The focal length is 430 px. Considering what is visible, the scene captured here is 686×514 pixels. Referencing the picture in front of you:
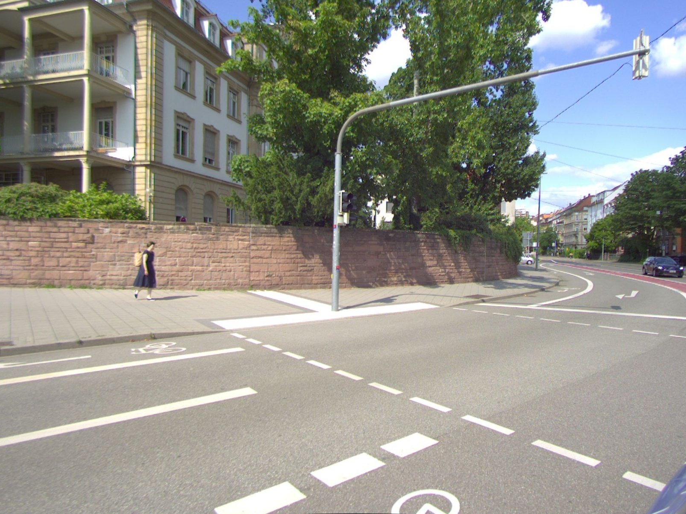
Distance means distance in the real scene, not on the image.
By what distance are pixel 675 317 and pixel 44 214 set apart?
19.0m

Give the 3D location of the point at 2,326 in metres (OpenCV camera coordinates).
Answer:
(-6.28, 1.23, 8.09)

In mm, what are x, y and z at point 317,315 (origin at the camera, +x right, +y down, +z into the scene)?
(-644, 1417, 10830)

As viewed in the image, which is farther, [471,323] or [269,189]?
[269,189]

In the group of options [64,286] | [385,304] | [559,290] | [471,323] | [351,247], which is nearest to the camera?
[471,323]

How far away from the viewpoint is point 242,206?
15.5 metres

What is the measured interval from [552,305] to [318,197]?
8365 mm

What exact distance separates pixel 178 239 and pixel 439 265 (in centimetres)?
1133

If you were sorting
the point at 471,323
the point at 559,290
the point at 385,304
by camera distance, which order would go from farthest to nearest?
the point at 559,290
the point at 385,304
the point at 471,323

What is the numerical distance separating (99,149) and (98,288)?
16.5m

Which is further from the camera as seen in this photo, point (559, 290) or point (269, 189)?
point (559, 290)

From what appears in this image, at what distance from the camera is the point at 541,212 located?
1472 inches

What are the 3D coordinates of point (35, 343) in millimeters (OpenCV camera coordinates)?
(-4910, 1327, 6985)

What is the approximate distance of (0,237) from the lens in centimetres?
1411

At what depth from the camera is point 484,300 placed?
48.7ft

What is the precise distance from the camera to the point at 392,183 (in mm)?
19262

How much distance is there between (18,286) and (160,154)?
576 inches

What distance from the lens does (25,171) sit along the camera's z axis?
25.3 metres

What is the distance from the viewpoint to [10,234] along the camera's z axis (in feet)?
46.2

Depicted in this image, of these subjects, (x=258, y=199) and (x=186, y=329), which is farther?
(x=258, y=199)

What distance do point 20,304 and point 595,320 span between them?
13991 millimetres

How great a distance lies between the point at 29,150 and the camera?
25326mm

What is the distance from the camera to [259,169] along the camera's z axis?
607 inches
